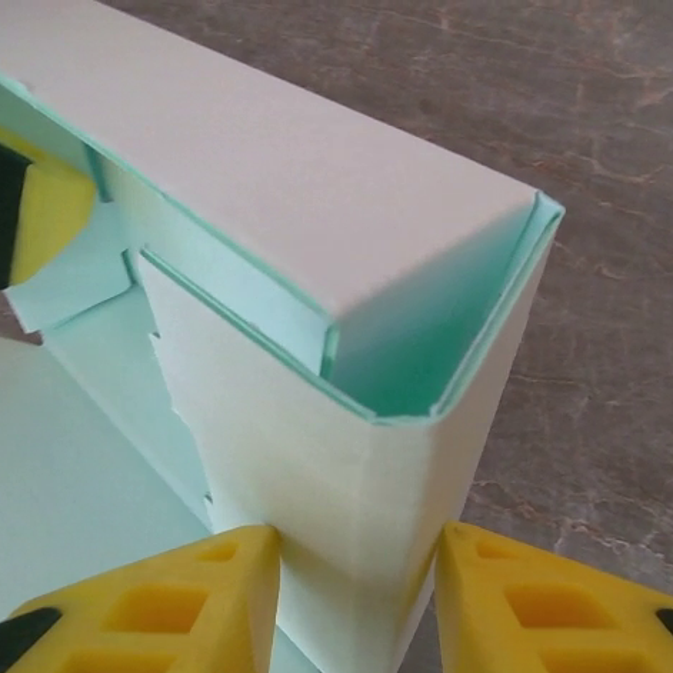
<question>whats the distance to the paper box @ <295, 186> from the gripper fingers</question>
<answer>approx. 60 mm</answer>
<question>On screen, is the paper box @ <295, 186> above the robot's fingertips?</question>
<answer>yes</answer>
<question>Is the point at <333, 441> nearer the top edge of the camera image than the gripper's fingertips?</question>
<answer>yes</answer>
